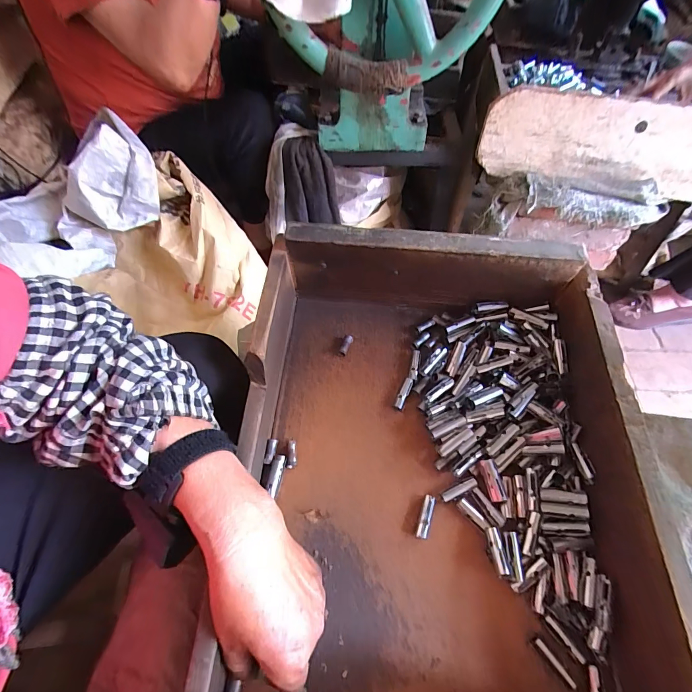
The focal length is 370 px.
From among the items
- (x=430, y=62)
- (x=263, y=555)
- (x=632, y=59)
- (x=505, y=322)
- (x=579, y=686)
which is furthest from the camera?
(x=632, y=59)

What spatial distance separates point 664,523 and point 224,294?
63.4 cm

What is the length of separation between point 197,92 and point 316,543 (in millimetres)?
899

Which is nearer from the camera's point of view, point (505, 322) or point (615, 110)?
point (505, 322)

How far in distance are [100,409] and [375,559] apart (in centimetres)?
25.7

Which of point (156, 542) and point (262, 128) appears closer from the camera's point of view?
point (156, 542)

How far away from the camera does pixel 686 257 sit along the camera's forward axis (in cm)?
84.4

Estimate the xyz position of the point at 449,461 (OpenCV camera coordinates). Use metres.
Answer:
(0.101, 0.112, 0.364)

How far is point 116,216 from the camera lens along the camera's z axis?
60.5cm

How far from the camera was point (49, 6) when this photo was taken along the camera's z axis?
634 mm

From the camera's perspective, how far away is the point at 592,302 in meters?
0.362

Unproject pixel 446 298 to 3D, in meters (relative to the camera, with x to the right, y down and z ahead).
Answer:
(0.118, -0.056, 0.441)

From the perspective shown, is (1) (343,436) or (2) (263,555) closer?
(2) (263,555)

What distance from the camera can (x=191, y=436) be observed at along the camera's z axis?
283mm

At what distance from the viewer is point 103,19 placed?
22.61 inches

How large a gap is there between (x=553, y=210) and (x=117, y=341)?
0.753 m

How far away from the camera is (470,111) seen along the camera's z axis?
107.6cm

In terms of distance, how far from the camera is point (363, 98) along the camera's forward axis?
65.8cm

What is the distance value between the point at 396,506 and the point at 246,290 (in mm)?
517

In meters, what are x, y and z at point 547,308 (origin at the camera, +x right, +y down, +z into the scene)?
(0.227, -0.043, 0.421)

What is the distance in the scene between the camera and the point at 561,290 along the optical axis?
400 mm

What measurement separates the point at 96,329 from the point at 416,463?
0.308m

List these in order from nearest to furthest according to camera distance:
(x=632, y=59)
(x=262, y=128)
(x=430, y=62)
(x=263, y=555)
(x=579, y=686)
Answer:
(x=263, y=555)
(x=579, y=686)
(x=430, y=62)
(x=262, y=128)
(x=632, y=59)
